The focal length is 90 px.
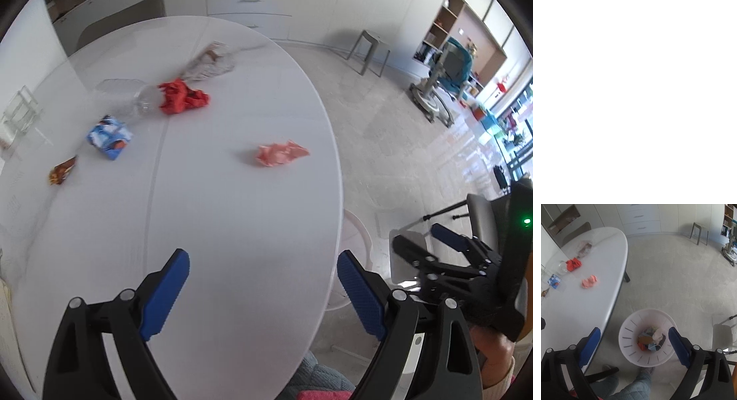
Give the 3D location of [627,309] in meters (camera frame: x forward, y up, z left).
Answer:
(0.996, -0.077, 0.127)

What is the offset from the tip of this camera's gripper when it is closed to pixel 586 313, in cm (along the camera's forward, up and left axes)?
(6.4, 1.1, 11.6)

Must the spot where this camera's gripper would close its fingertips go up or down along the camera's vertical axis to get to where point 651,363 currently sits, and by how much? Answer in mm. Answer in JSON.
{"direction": "down", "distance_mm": 219}

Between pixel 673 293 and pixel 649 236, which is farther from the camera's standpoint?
pixel 649 236

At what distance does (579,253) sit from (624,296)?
0.791 meters

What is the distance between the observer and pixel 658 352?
1.458 ft

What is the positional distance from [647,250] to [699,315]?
4.052 ft

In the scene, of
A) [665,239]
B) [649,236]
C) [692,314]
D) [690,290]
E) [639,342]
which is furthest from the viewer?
[649,236]

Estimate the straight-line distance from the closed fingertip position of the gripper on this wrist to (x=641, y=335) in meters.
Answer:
0.478

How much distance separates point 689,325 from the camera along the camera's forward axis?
81.1 centimetres

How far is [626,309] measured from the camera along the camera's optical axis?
3.268 ft

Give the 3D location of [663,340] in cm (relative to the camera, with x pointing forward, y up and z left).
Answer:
(51.2, -22.7, -14.7)

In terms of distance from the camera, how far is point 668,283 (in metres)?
1.044

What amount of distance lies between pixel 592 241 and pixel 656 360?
667 mm

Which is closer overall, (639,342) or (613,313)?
(639,342)

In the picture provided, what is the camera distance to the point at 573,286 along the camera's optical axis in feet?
0.807

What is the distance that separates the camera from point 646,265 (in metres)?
1.220

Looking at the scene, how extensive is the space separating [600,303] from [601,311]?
20 millimetres

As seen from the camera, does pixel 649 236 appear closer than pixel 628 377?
No

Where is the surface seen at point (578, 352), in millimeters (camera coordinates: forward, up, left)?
(59, -43, 51)

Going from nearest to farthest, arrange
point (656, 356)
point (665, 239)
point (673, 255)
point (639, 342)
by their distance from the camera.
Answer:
point (656, 356), point (639, 342), point (673, 255), point (665, 239)

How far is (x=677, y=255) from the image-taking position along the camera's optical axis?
123.6 centimetres

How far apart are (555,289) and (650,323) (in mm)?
532

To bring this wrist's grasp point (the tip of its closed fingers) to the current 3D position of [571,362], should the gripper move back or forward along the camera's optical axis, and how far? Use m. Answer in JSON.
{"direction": "back", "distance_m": 0.084}

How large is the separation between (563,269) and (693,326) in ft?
3.546

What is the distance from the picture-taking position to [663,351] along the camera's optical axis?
1.350 feet

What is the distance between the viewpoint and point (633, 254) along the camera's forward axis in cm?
137.7
